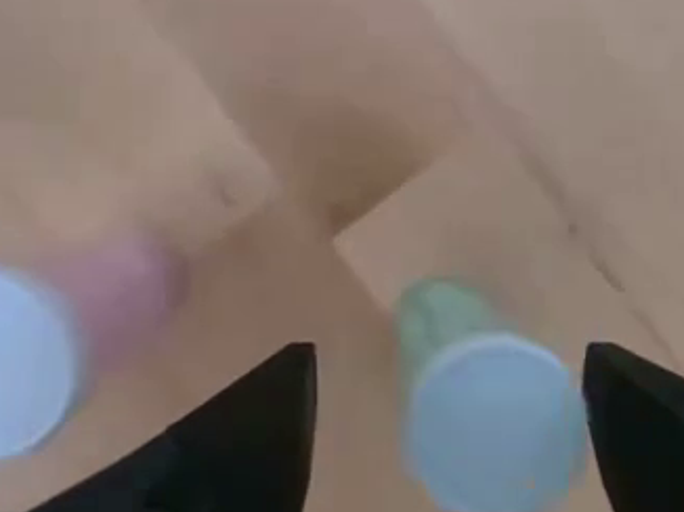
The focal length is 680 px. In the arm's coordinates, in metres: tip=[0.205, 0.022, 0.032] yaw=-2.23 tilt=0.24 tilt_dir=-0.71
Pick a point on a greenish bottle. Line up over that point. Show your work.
Greenish bottle: pixel (489, 429)
Going straight down, the gripper lands at: (465, 379)
Offset right in the picture ≈ 0.001 m
Offset up in the picture ≈ 0.000 m
Picture right, in the arm's axes = (cos(yaw), sin(yaw)) = (cos(-2.23), sin(-2.23)) = (-0.612, -0.790)
Picture up, in the arm's axes = (-sin(yaw), cos(yaw)) = (0.790, -0.612)
Move = offset right * picture right + offset up * picture up = 0.001 * (-0.612, -0.790) + 0.000 * (0.790, -0.612) = (-0.001, -0.001) m
New position = tip + move = (0.205, 0.022) + (-0.001, -0.001) = (0.204, 0.021) m
Length of the move = sqrt((-0.001)^2 + (-0.001)^2) = 0.001 m
Lined up to begin with (within 0.02 m)? 0.001 < 0.02, so yes
